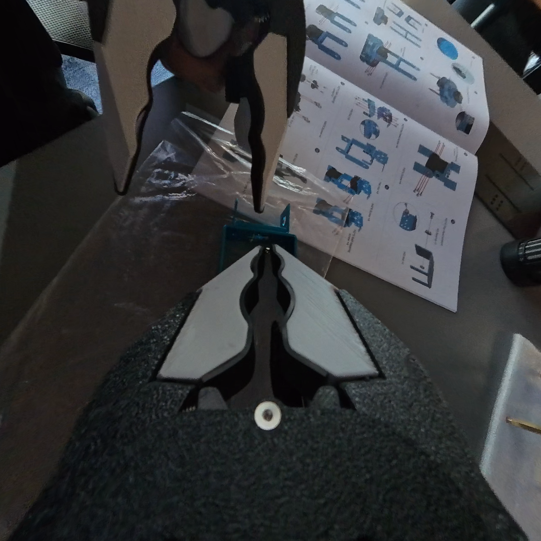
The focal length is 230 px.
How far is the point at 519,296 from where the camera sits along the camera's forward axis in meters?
0.26

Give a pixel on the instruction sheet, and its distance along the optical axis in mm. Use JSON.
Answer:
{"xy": [410, 175], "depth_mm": 256}

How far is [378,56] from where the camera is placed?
0.27 m

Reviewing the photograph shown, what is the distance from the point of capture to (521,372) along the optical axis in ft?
0.76

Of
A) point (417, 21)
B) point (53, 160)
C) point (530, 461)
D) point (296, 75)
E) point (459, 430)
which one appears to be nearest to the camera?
point (459, 430)

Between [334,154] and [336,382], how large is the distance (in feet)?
0.78

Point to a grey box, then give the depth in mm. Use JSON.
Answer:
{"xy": [512, 410], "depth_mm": 217}

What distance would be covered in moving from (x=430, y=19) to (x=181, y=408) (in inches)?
22.33

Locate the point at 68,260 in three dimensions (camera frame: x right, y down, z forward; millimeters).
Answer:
(-138, -7, 155)

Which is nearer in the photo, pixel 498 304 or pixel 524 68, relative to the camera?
pixel 498 304

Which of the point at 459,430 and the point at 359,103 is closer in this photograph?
the point at 459,430

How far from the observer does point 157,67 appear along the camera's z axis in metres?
0.21

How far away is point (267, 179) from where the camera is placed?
0.16 meters

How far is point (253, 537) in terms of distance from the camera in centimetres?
3.6

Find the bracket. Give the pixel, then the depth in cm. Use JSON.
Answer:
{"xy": [257, 234], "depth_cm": 17.6}

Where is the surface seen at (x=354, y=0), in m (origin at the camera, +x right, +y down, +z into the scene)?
(0.110, -0.352, 0.296)

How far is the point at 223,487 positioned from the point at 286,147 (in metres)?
0.24

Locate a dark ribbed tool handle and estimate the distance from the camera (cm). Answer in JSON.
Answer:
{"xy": [521, 260], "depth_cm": 25.1}

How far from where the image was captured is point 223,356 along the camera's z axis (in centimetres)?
6.9

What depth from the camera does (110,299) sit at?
15.6 centimetres

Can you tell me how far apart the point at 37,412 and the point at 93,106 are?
0.47 metres
